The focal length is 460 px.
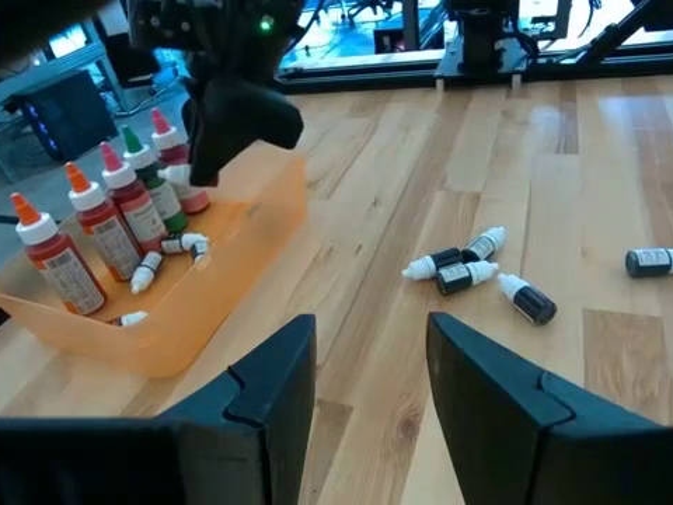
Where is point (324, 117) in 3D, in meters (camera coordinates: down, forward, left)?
(-0.203, 0.686, 0.018)

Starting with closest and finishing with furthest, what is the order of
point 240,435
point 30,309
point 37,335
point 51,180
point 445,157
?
1. point 240,435
2. point 30,309
3. point 37,335
4. point 445,157
5. point 51,180

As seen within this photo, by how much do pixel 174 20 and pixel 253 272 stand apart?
20.4 centimetres

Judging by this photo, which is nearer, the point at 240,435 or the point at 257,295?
the point at 240,435

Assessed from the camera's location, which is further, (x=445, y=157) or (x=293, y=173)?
(x=445, y=157)

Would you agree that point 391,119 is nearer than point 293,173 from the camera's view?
No

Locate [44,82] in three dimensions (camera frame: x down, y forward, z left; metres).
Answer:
(-1.098, 2.896, 1.886)

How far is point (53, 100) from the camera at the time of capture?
2.88 metres

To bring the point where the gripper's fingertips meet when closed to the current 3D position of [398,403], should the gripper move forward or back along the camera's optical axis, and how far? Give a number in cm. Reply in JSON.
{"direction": "forward", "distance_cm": 17.6}

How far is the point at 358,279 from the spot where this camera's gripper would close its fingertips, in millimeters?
275

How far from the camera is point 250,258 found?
1.291 feet

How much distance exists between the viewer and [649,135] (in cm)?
47.9

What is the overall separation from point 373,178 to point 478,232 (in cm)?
15.2

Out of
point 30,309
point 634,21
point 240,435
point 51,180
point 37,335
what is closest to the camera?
point 240,435

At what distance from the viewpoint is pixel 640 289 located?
32.1 cm

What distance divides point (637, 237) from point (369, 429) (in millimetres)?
266

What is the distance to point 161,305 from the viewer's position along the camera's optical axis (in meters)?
0.30

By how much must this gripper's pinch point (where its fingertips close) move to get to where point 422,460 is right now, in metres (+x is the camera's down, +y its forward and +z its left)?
(0.097, 0.144, -0.039)

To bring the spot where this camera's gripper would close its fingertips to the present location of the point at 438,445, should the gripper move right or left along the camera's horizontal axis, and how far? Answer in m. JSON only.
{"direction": "right", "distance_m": 0.049}

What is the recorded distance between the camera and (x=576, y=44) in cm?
66.3

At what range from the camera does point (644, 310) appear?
1.006ft

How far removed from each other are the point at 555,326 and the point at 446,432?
9.97 inches

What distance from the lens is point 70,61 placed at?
3.15 m

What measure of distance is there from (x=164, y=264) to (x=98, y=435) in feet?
1.45

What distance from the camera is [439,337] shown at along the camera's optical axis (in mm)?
93

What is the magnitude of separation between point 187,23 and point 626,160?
1.373 ft

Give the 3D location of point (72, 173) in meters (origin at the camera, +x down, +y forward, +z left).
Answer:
(-0.067, 0.383, 0.225)
